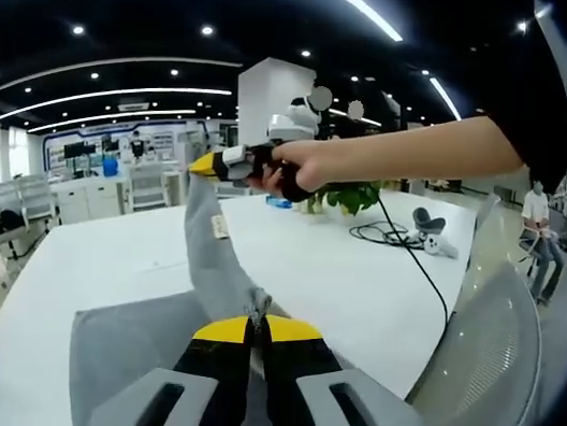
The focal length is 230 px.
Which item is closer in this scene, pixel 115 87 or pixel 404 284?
pixel 404 284

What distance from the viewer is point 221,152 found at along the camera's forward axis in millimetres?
307

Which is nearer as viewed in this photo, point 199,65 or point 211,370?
point 211,370

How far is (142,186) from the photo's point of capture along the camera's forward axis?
2.39 meters

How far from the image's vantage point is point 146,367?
0.23 metres

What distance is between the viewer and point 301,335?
88 mm

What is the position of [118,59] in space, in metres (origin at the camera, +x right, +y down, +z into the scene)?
(-2.686, -2.588, 2.381)

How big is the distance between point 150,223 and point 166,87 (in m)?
4.82

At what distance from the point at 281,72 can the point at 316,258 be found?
3612mm

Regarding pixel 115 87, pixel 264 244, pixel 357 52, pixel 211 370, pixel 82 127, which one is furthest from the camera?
pixel 82 127

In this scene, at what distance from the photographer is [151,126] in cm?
503.3

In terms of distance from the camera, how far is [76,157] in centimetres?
364.1

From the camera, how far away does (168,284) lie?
457 millimetres

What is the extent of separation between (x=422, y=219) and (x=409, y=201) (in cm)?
63.5

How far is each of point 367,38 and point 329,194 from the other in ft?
10.27

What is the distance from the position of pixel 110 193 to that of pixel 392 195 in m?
2.87

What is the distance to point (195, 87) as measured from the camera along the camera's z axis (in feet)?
14.79

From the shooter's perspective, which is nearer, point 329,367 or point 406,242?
point 329,367

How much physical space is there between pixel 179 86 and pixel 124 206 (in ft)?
11.37

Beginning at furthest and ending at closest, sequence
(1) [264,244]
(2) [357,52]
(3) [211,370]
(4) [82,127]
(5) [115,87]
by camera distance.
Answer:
1. (4) [82,127]
2. (5) [115,87]
3. (2) [357,52]
4. (1) [264,244]
5. (3) [211,370]

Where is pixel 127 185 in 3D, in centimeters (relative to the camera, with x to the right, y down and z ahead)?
(-191.9, -34.3, 231.9)

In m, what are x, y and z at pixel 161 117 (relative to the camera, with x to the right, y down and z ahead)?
(-3.271, -2.606, 5.163)

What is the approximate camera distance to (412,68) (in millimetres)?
2952
